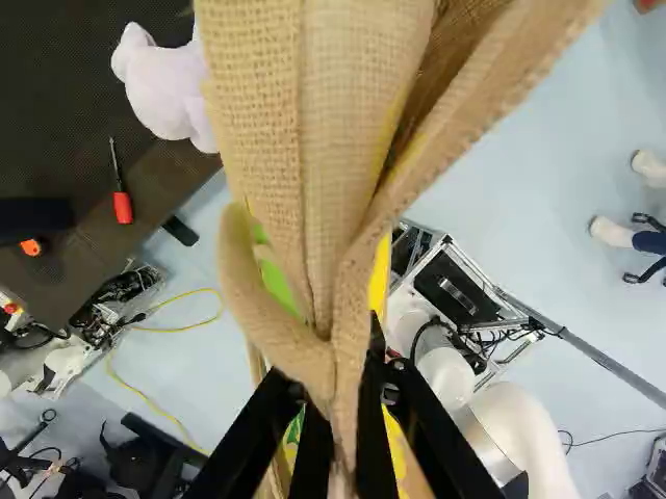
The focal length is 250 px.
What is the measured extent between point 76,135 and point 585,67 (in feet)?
6.23

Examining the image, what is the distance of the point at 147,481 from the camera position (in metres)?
1.30

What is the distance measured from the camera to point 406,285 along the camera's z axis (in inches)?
28.26

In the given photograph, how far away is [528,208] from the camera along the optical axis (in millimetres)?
1266

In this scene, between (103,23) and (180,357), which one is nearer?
(103,23)

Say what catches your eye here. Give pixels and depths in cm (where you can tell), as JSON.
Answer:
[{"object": "bag", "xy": [323, 135]}, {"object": "pale plush toy", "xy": [167, 83], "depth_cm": 31.7}, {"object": "dark table", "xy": [94, 250], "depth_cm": 54.2}, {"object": "red-handled screwdriver", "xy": [122, 203], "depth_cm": 50.3}]

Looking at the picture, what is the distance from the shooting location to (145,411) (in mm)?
1428

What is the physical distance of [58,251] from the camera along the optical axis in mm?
538

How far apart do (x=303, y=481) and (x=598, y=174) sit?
1846 mm

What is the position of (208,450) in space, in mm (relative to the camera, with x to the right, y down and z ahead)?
(-835, 1210, 1552)

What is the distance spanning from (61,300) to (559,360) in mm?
2422

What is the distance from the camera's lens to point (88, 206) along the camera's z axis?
514 millimetres

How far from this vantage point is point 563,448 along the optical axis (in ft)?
6.17

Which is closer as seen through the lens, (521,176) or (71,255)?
(71,255)

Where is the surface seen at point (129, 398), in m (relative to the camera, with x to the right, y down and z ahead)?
(-1.204, 0.793, 1.393)

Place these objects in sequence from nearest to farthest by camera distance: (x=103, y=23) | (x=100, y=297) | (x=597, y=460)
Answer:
(x=103, y=23) < (x=100, y=297) < (x=597, y=460)

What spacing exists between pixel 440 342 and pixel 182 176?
0.70 metres

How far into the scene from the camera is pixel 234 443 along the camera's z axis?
0.09m
